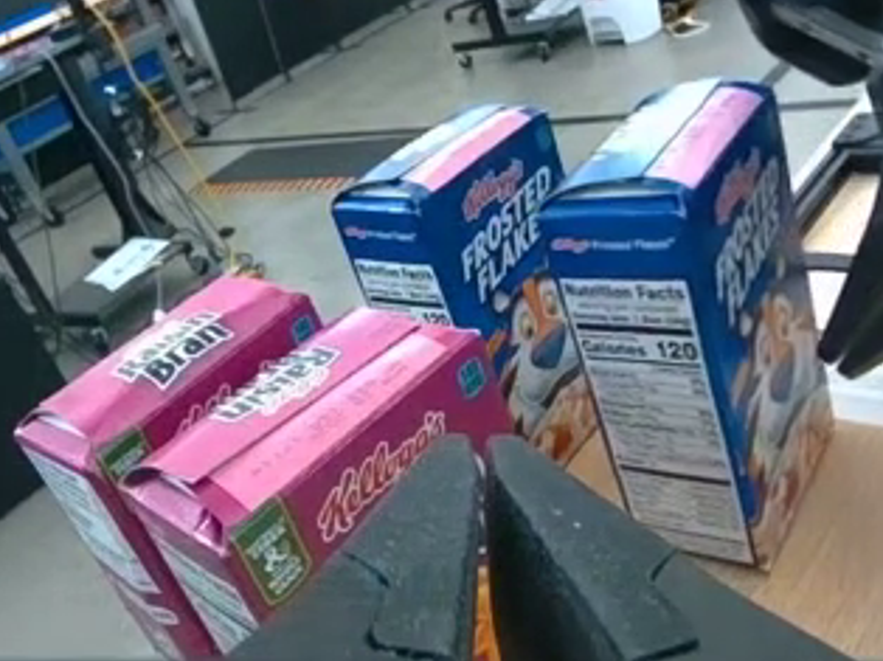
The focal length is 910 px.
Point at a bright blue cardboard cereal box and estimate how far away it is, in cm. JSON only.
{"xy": [673, 237], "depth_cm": 21.7}
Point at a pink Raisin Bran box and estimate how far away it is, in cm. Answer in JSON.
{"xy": [122, 409], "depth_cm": 21.3}
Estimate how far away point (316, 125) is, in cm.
467.9
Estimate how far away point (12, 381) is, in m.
2.39
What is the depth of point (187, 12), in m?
5.16
